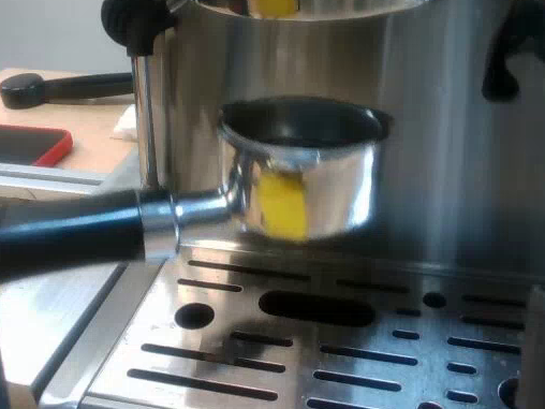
Query: The spot at pixel (199, 260) or the spot at pixel (226, 403), farther from camera?
Result: The spot at pixel (199, 260)
Query: In this picture, how far from the camera is the spot at pixel (448, 184) (centimetres)?
Result: 31 centimetres
Query: What's the camera's distance to the spot at pixel (374, 293) (centimetres)?
Result: 32 centimetres
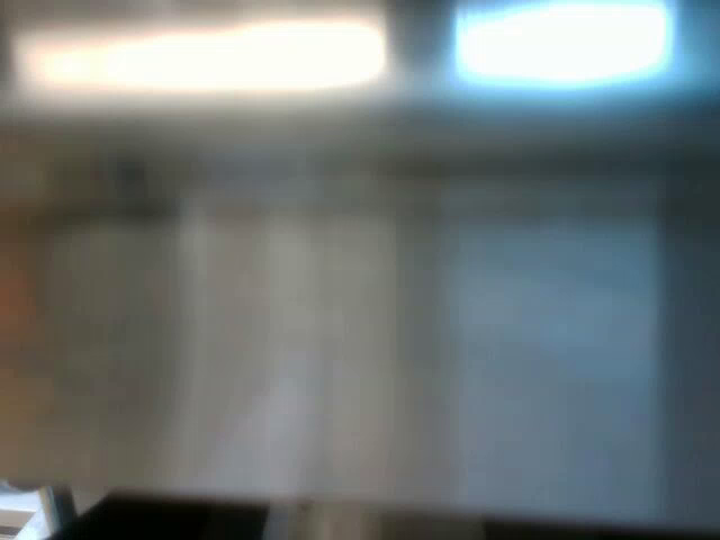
Query: In this picture, how far from the camera is the spot at pixel (2, 522) (centimetres)?
Result: 32 centimetres
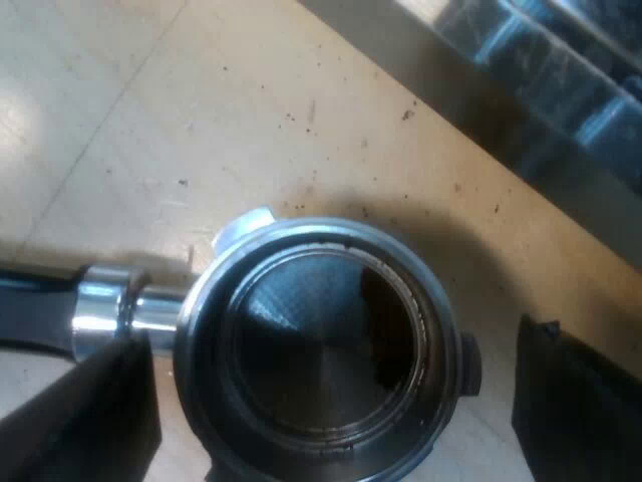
Query: In this picture, how far from the camera is the spot at pixel (164, 67) (centimetres)?
Result: 17 centimetres
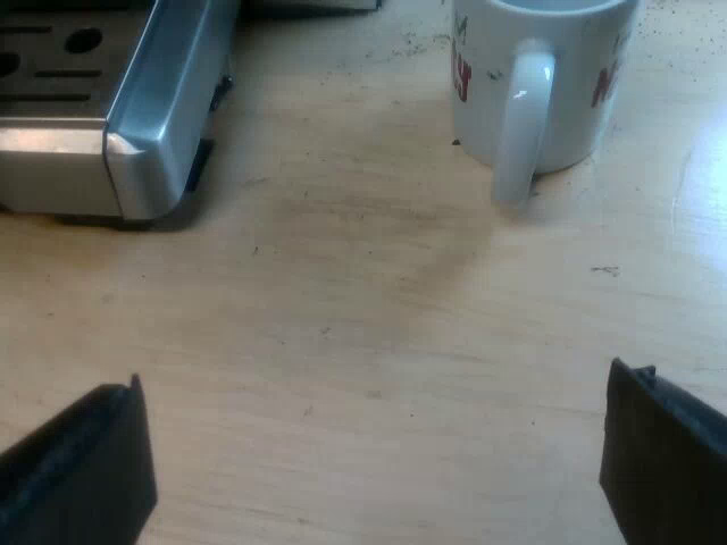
Query: In this picture, how far from the camera is the spot at pixel (273, 313) (centimetres)?
Result: 32 centimetres
